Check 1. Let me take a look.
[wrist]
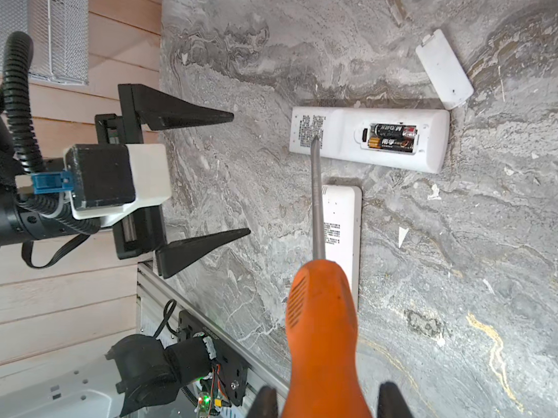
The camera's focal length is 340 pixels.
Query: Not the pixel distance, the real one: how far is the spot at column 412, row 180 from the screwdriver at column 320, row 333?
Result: approximately 0.243 metres
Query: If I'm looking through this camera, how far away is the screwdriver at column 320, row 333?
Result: approximately 0.090 metres
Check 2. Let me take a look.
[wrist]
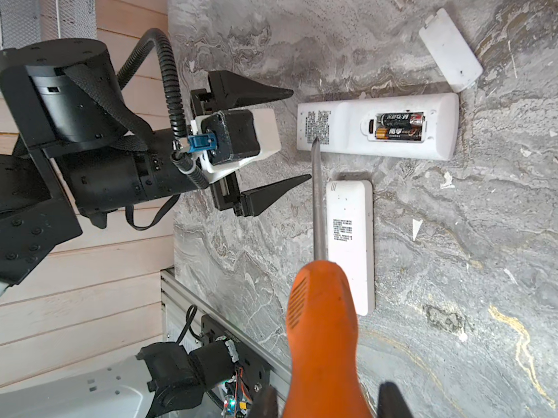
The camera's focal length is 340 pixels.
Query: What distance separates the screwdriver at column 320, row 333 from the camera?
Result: approximately 0.090 metres
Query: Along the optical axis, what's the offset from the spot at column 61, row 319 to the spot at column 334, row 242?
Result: approximately -0.372 metres
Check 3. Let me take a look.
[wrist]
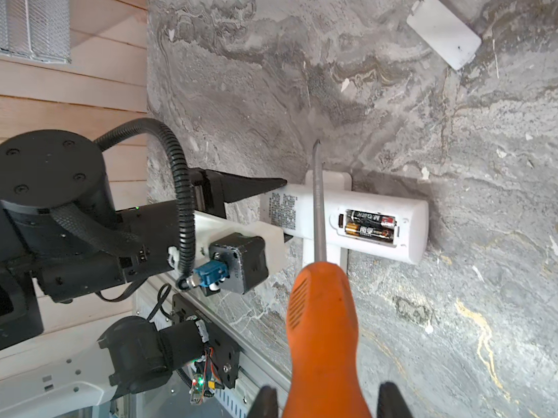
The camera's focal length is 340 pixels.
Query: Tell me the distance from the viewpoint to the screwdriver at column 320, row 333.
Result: approximately 0.090 metres
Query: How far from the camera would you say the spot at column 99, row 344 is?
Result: approximately 0.482 metres
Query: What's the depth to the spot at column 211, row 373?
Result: approximately 0.552 metres
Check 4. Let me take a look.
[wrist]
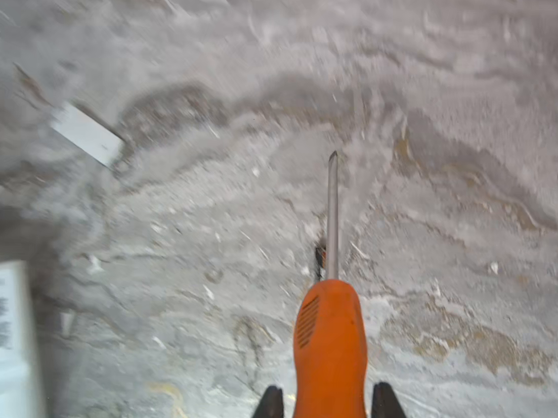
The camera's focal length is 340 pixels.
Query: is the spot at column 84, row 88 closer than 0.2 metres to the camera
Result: no
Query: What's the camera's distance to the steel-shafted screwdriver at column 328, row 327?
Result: approximately 0.095 metres
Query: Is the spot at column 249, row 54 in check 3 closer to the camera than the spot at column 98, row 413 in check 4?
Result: no
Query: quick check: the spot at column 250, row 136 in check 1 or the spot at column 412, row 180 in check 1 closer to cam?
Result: the spot at column 412, row 180 in check 1
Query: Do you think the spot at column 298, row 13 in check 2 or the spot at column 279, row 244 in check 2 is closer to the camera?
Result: the spot at column 298, row 13 in check 2
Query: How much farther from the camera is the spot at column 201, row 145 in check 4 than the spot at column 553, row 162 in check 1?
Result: 0.083 metres
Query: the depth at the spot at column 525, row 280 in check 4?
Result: approximately 0.228 metres
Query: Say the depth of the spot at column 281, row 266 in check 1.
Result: approximately 0.442 metres
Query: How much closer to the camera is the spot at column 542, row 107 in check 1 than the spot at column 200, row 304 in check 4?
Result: 0.064 metres
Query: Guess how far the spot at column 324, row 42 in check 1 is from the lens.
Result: approximately 0.371 metres
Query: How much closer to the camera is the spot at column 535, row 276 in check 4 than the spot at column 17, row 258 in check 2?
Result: 0.049 metres
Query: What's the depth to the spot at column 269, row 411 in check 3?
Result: approximately 0.083 metres
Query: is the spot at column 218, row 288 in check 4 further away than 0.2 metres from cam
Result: yes
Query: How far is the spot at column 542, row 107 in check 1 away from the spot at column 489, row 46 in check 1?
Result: approximately 0.061 metres
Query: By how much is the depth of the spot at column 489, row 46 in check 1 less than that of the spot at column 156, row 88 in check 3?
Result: 0.406 metres
